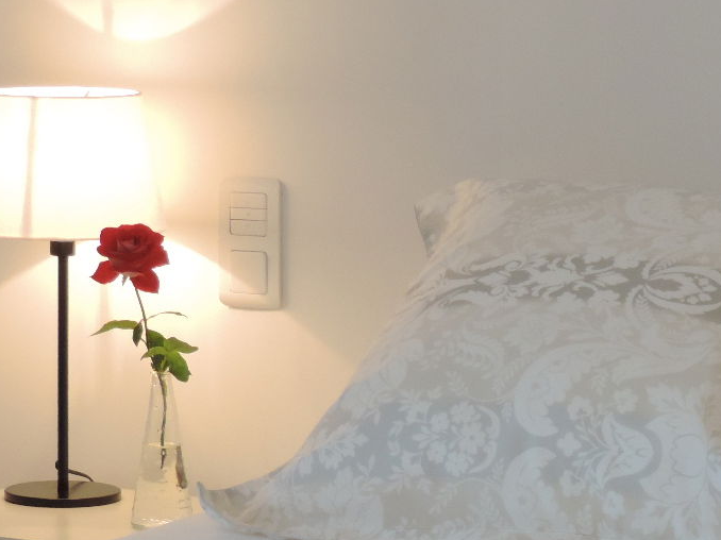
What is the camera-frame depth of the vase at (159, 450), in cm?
401.6
